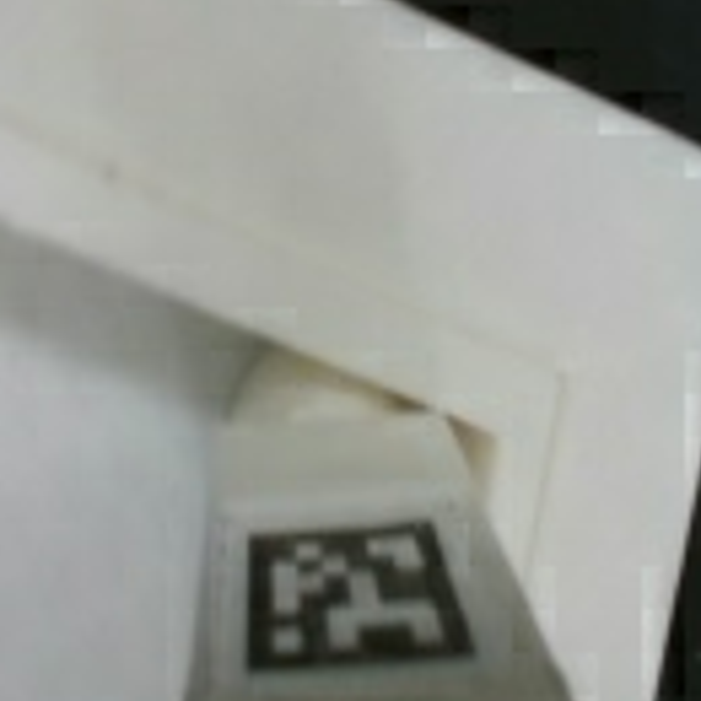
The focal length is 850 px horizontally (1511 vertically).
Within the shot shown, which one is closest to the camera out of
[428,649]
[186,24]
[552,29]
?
[428,649]

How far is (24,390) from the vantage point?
13.7 cm

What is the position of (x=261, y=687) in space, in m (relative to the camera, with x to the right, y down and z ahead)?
(-0.008, 0.016, 0.072)

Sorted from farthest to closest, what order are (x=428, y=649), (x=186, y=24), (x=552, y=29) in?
1. (x=552, y=29)
2. (x=186, y=24)
3. (x=428, y=649)

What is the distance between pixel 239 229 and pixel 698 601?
93 mm

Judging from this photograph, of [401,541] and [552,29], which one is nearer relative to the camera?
[401,541]

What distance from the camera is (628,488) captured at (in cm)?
11.9

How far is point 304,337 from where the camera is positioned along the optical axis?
0.11 m

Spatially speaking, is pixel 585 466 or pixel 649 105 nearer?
pixel 585 466

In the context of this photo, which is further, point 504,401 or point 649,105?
point 649,105

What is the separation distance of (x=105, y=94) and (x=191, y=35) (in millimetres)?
12

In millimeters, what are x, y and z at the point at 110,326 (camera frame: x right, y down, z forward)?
(-39, -2, 137)

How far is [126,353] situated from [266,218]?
0.04m

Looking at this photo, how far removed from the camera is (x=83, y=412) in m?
0.14

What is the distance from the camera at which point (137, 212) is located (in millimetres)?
108

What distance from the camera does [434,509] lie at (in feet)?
0.29

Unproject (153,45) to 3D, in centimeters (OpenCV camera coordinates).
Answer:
(-2.5, -2.1, 10.6)

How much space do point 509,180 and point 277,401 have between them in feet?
0.12

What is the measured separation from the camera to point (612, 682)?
0.12m

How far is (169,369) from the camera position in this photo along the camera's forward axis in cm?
13.8

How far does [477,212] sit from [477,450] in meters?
0.02

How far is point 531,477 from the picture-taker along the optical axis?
0.386ft

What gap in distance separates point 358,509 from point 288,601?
13mm
